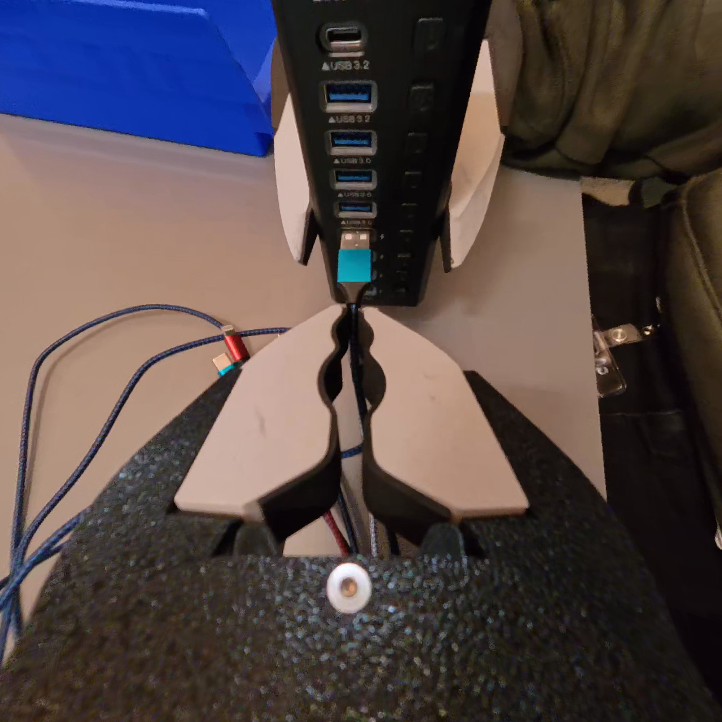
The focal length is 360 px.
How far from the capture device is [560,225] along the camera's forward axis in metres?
0.25

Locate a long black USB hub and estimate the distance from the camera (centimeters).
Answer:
(387, 96), 9.5 centimeters

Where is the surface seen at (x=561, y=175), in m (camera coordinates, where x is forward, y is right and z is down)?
(0.259, 0.145, -0.136)

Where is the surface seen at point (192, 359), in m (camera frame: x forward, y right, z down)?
(0.228, -0.108, -0.002)

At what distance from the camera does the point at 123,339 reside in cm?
23.3

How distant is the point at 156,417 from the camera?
0.22 metres

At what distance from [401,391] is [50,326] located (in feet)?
0.87

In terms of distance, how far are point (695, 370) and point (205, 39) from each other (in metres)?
0.33

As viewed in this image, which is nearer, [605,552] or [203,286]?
[605,552]

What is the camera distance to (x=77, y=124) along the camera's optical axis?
0.915ft

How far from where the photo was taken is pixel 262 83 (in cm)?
21.9

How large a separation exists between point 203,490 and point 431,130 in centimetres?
11.1

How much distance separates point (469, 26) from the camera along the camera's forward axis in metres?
0.08

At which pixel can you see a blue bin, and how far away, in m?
(84, 26), 0.187 m

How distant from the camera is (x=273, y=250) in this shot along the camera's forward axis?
0.814ft

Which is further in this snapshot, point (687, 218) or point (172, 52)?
point (687, 218)

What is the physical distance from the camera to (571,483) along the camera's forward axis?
0.228 feet

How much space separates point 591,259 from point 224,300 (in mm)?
271

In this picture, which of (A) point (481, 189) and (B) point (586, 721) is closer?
(B) point (586, 721)

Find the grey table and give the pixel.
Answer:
[107, 236]
